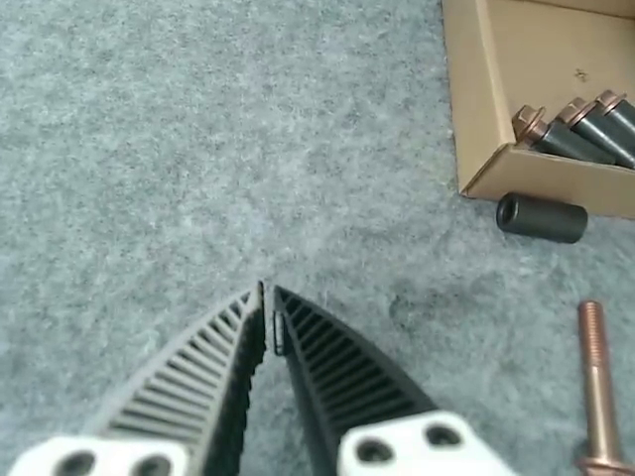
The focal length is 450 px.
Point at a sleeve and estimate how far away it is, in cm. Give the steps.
Pixel: (541, 219)
Edge pixels: (537, 237), (545, 198)
Size in the image = sqrt((545 - 537)**2 + (237 - 198)**2) = 40 px
Actual size ~ 1.7 cm
Depth = focal length * actual size / size in the image = 450 * 1.7 / 40 = 19.1 cm
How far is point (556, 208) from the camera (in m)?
0.192
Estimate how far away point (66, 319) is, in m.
0.161
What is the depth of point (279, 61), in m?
0.230
